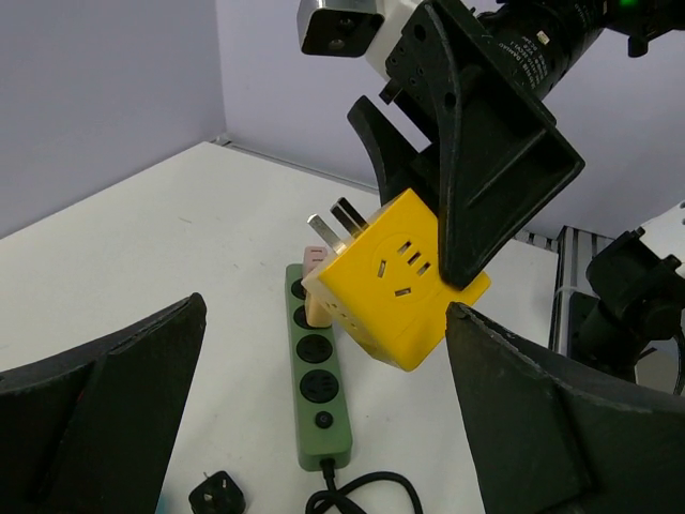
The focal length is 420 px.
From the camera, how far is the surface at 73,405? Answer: about 7.7 centimeters
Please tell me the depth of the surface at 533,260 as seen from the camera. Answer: about 63.7 centimeters
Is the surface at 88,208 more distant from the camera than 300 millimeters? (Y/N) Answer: Y
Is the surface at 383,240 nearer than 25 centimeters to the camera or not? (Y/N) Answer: Y
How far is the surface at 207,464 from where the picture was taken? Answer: about 35.6 centimeters
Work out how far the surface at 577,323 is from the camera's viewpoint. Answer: about 51.9 centimeters
